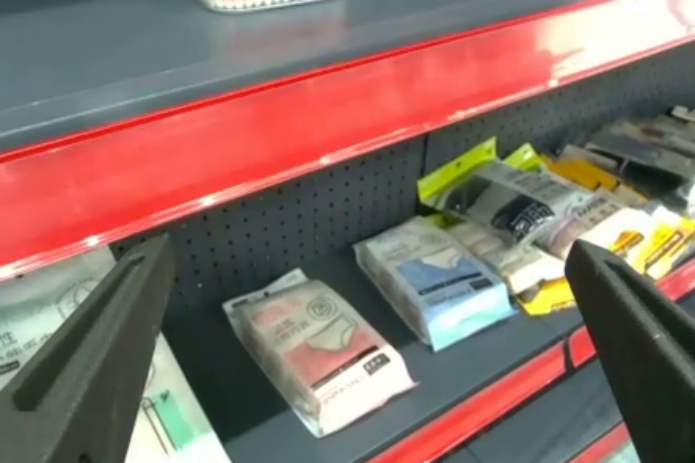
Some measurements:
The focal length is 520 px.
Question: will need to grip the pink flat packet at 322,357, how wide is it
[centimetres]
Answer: It measures about 12.7 cm.

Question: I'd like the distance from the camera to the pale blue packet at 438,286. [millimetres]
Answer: About 647 mm.

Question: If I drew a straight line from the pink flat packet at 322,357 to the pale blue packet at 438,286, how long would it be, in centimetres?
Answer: That's roughly 17.6 cm.

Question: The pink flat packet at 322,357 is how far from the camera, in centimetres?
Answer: 58.1 cm or so.

